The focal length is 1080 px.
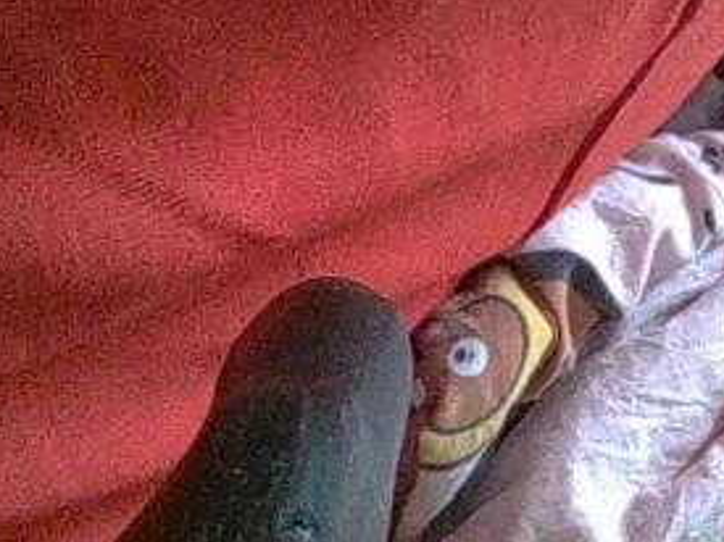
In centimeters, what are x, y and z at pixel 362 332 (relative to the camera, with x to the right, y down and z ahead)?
(0.0, 0.6, 10.1)

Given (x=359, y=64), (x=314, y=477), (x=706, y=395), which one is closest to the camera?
(x=314, y=477)

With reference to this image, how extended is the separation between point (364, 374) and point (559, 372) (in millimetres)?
259

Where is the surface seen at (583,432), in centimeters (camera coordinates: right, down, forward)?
(7.1, 5.3, 33.8)

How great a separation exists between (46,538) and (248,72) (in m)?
0.090

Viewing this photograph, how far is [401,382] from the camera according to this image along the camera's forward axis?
0.106 m

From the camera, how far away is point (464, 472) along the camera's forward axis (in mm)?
331

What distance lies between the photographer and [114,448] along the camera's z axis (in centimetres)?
16.1

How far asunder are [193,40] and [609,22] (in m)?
0.086

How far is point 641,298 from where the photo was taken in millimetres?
355

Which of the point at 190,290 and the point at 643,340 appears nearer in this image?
the point at 190,290

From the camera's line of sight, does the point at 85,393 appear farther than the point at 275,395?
Yes

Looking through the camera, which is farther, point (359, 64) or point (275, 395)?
point (359, 64)

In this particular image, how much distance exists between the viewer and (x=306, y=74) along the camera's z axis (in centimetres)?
12.4

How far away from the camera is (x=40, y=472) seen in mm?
151

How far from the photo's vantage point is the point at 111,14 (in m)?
0.100

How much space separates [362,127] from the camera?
0.142m

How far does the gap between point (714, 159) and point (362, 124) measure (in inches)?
10.93

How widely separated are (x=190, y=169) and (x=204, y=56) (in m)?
0.017

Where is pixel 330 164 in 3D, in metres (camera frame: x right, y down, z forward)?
(-0.004, -0.014, 0.143)

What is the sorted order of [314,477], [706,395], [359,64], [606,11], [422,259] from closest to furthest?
1. [314,477]
2. [359,64]
3. [606,11]
4. [422,259]
5. [706,395]

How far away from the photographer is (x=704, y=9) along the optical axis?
201 millimetres

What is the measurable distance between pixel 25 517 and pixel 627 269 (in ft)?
0.774
